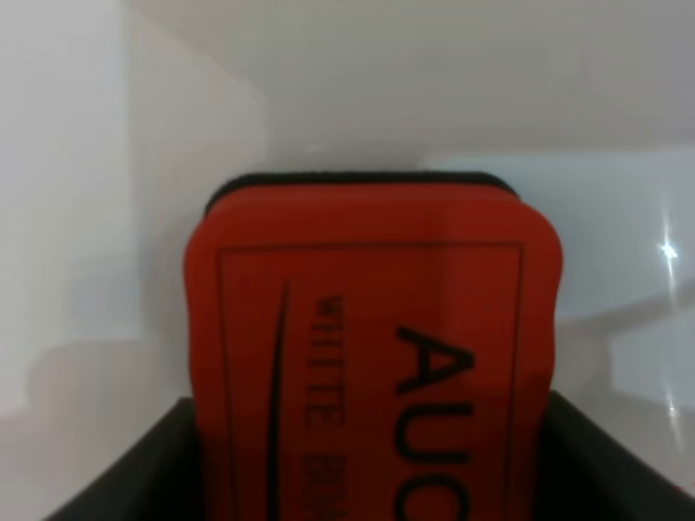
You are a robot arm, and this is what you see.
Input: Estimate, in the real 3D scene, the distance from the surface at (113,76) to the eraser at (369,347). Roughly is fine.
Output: They're about 6 centimetres apart.
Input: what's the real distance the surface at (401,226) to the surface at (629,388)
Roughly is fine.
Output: About 8 centimetres.
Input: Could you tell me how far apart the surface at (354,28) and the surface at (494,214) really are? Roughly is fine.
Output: roughly 4 centimetres
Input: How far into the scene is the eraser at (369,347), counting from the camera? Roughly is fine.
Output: 9 centimetres from the camera.
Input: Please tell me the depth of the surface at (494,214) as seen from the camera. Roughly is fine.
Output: It's about 9 centimetres away.
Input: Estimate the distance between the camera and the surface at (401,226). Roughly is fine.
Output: Somewhere near 9 centimetres.
